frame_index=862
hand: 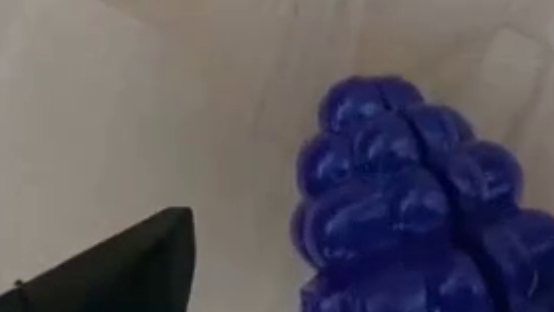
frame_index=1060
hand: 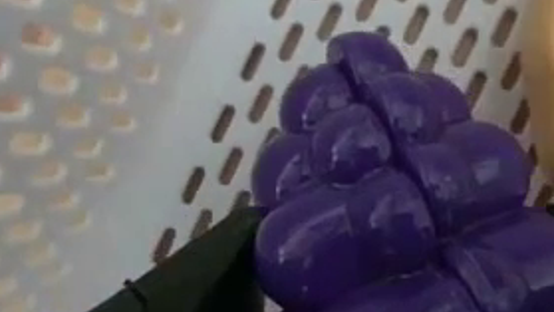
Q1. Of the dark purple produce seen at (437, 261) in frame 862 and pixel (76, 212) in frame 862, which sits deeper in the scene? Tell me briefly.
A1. It's pixel (76, 212) in frame 862.

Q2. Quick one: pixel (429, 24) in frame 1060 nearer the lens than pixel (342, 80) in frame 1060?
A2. No.

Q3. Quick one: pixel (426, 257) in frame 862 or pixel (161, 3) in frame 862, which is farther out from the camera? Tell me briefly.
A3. It's pixel (161, 3) in frame 862.

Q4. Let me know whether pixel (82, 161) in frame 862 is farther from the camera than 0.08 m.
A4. Yes.

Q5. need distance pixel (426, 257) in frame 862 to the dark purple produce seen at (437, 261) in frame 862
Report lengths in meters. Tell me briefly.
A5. Close to 0.002 m.

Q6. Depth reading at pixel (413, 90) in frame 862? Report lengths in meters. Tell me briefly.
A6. Close to 0.111 m.

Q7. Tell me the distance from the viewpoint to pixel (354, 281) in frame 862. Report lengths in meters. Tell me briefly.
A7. 0.100 m from the camera.

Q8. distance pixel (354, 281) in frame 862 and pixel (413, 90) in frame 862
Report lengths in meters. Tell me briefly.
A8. The distance is about 0.035 m.

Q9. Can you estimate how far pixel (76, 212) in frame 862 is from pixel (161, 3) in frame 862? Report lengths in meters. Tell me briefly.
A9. 0.049 m

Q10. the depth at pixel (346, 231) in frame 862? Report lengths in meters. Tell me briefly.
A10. 0.101 m from the camera.

